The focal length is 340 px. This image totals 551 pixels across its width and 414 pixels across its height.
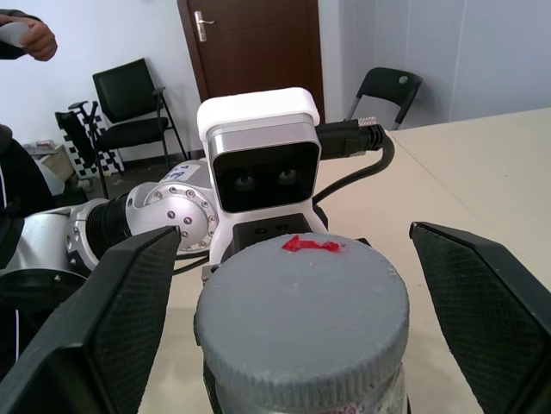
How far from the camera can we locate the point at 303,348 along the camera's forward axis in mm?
64

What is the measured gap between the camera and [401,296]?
7.6 cm

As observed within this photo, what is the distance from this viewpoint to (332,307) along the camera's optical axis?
0.072 m

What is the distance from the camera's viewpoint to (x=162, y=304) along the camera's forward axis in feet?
0.279

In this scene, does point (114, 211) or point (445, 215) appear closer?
point (114, 211)

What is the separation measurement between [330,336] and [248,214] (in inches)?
3.68

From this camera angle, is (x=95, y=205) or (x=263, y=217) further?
(x=95, y=205)

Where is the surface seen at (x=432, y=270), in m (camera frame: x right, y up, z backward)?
(0.044, -0.017, -0.090)

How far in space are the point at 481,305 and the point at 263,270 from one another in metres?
0.048

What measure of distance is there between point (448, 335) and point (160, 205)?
0.621 feet

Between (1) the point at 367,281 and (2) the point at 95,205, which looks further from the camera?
(2) the point at 95,205

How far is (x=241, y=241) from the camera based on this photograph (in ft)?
0.491

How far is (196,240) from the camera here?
243mm

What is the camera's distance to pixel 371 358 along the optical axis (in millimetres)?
62

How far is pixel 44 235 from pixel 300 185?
0.698ft

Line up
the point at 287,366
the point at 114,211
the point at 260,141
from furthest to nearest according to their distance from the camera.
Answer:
the point at 114,211, the point at 260,141, the point at 287,366

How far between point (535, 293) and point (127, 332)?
3.04 inches

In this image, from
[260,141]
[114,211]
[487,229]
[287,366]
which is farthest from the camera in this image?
[487,229]

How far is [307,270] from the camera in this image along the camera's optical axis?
82mm

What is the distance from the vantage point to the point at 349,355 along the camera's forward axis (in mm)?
62

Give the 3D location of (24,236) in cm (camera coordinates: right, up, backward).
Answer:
(-18.2, -2.4, -25.2)

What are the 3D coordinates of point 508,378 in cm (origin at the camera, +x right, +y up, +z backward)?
(4.5, -3.3, -6.3)

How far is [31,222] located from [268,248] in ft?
0.811
